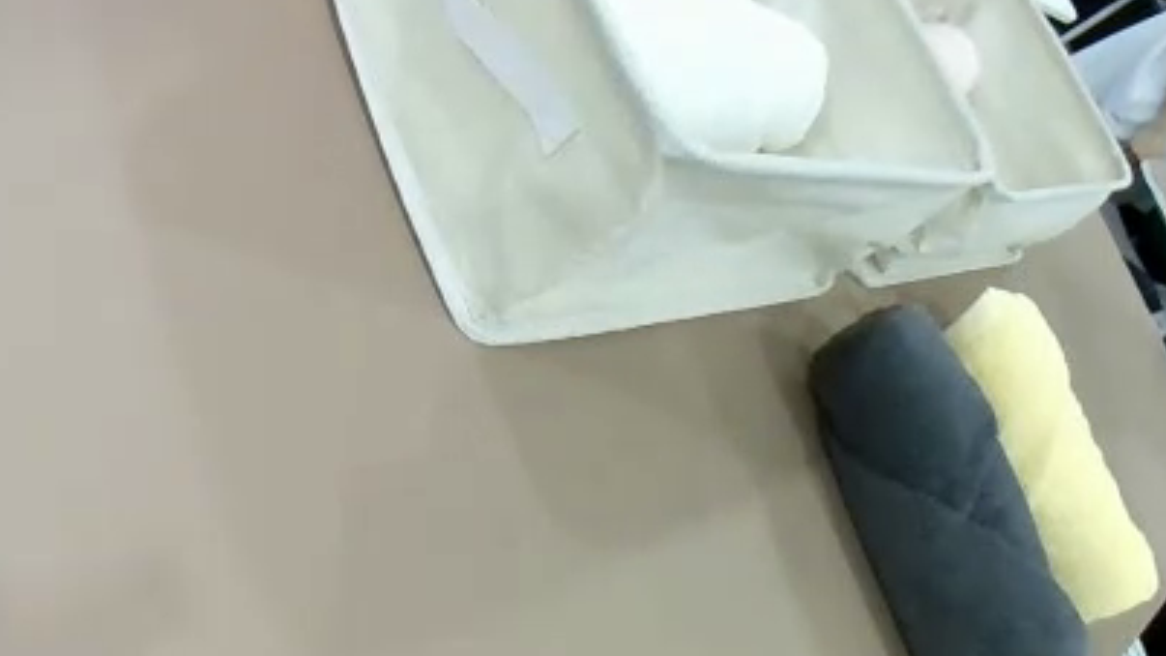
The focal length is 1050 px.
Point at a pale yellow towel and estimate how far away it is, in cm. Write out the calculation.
Pixel: (1051, 448)
Edge pixels: (984, 293), (1124, 612)
Span in pixels = √((1124 - 984)² + (612 - 293)²) = 348 px
Real span ≈ 22.3 cm
Distance = focal length × real span / span in pixels = 1050 × 22.3 / 348 = 67.3 cm
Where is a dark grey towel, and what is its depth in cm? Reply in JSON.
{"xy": [944, 506], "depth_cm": 51.3}
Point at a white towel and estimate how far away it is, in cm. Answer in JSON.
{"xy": [720, 56], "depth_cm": 49.8}
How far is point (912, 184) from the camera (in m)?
0.467
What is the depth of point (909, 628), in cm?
53.6
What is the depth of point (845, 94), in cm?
58.4
